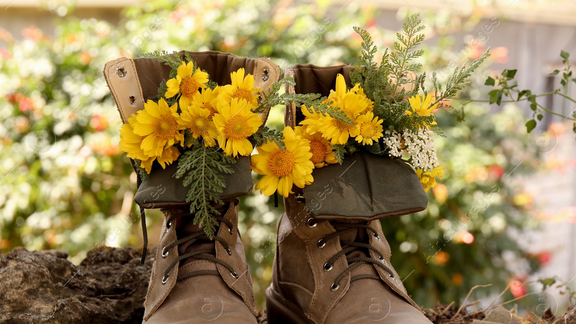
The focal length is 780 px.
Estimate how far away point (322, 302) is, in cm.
70.0
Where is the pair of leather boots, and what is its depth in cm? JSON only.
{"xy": [305, 271], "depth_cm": 72.6}
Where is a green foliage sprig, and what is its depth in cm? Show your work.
Position in the image: (204, 182)
Endpoints: (201, 141), (207, 235)
Size in pixels = √((207 - 201)² + (235 - 141)²) = 94 px
True size ≈ 7.8 cm
Depth = focal length · true size / size in pixels = 780 · 7.8 / 94 = 64.7 cm
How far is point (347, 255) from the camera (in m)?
0.717
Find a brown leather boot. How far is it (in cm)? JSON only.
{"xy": [195, 265], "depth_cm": 70.1}
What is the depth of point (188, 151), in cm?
65.7
